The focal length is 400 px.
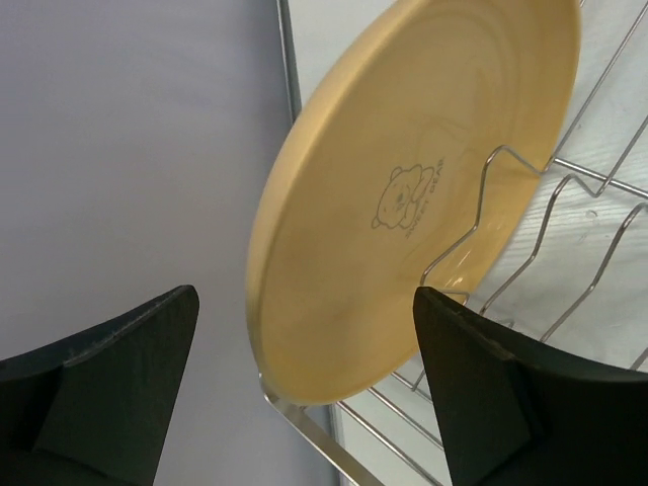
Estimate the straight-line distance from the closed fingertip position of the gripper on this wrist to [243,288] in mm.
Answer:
161

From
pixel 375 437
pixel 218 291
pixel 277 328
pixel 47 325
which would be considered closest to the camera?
pixel 277 328

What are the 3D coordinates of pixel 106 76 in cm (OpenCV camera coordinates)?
(-12.3, -10.0, 22.5)

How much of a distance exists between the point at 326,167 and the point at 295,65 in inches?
11.19

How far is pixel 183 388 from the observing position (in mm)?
246

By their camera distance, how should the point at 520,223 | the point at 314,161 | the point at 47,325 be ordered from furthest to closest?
the point at 520,223 → the point at 47,325 → the point at 314,161

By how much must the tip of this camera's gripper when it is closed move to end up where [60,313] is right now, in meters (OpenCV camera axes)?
(-0.121, 0.014, 0.041)

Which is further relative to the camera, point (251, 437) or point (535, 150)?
point (251, 437)

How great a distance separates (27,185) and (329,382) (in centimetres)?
16.7

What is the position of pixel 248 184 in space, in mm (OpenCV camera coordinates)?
(-58, -52, 319)

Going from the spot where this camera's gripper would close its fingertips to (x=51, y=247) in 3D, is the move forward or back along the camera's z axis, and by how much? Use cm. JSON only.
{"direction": "forward", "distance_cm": 4.1}

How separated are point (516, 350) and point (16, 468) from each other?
9.6 cm

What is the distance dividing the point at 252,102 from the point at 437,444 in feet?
0.993

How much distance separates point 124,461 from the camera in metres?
0.096

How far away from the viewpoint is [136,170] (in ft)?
0.768

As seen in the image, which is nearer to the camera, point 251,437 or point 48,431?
point 48,431

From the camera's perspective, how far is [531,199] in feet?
0.809

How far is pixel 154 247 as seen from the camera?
0.239 m

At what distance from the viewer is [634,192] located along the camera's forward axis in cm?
22.2

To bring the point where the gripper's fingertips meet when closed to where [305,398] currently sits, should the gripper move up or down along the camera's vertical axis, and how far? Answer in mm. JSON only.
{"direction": "down", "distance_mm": 42}

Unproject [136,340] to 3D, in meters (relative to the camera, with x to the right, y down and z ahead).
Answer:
(-0.048, 0.024, 0.102)

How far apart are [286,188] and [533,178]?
191mm

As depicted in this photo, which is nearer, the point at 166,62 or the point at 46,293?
the point at 46,293

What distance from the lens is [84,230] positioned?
205mm

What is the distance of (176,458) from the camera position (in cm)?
23.6

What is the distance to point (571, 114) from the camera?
9.25 inches

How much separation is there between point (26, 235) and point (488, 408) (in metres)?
0.202
